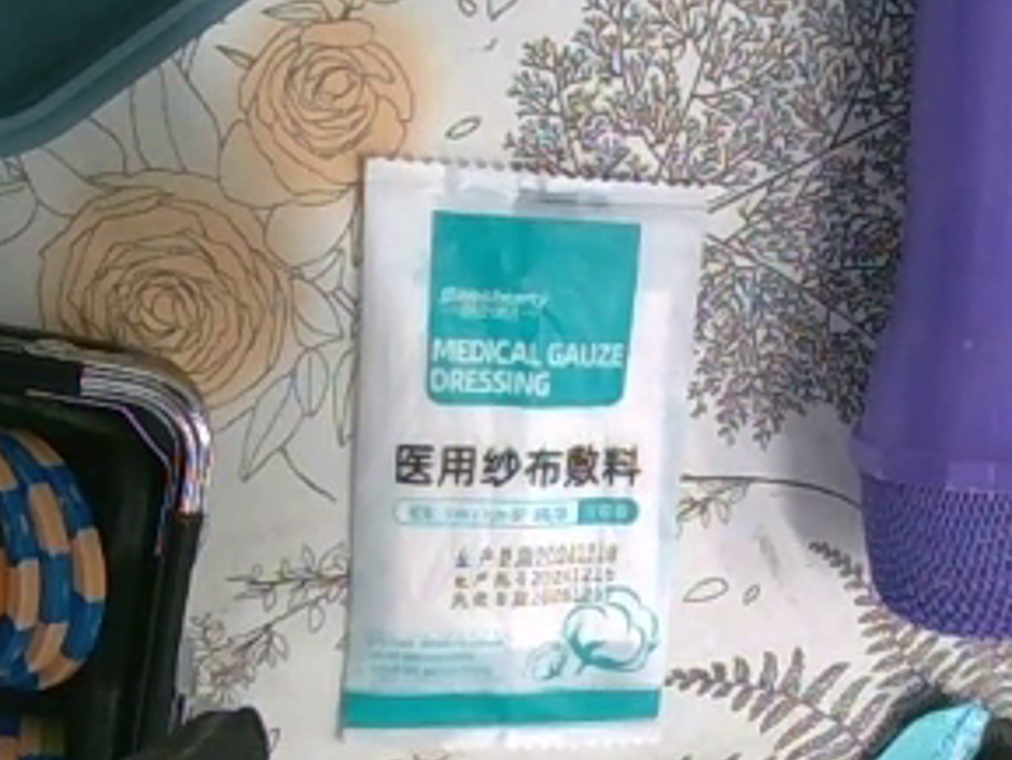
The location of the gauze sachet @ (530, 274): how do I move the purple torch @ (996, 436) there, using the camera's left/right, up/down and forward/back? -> 76 mm left / 28 mm up / 11 mm forward.
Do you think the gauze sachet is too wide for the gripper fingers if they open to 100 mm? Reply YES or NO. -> NO.
